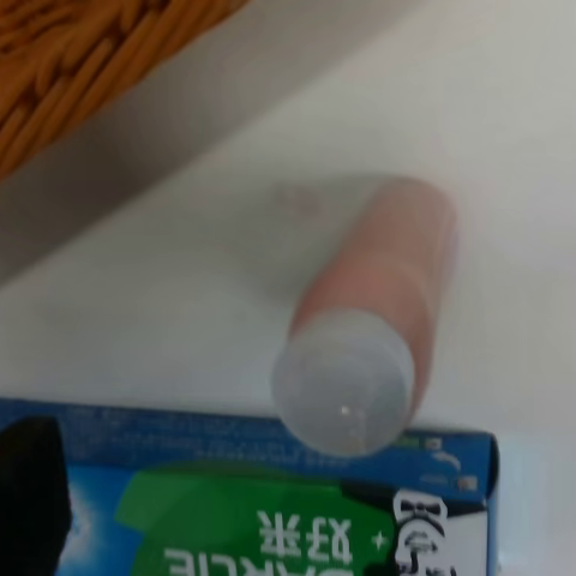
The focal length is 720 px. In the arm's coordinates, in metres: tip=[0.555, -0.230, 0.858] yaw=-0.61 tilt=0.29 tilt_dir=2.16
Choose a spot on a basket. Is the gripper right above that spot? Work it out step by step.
Basket: pixel (42, 63)
Where the gripper would land: (390, 427)
Gap right in the image ≈ -0.081 m
Gap up in the image ≈ 0.067 m
Image right, in the arm's axes = (cos(yaw), sin(yaw)) = (cos(-0.61), sin(-0.61)) = (0.820, -0.573)
Image up, in the arm's axes = (-sin(yaw), cos(yaw)) = (0.573, 0.820)
Move = gap right × image right + gap up × image up = -0.081 × (0.820, -0.573) + 0.067 × (0.573, 0.820) = (-0.028, 0.101) m
New position = tip + move = (0.555, -0.230) + (-0.028, 0.101) = (0.527, -0.129) m
Length of the move = √((-0.028)² + 0.101²) = 0.105 m
Lined up (within 0.02 m)? 0.105 ≥ 0.02, so no
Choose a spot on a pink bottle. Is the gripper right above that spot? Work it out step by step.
Pink bottle: pixel (351, 375)
Where the gripper would land: (390, 427)
Gap right in the image ≈ -0.007 m
Gap up in the image ≈ 0.011 m
Image right, in the arm's axes = (cos(yaw), sin(yaw)) = (cos(-0.61), sin(-0.61)) = (0.820, -0.573)
Image up, in the arm's axes = (-sin(yaw), cos(yaw)) = (0.573, 0.820)
Move = gap right × image right + gap up × image up = -0.007 × (0.820, -0.573) + 0.011 × (0.573, 0.820) = (0.001, 0.013) m
New position = tip + move = (0.555, -0.230) + (0.001, 0.013) = (0.556, -0.217) m
Length of the move = √(0.001² + 0.013²) = 0.013 m
Lined up (within 0.02 m)? 0.013 < 0.02, so yes
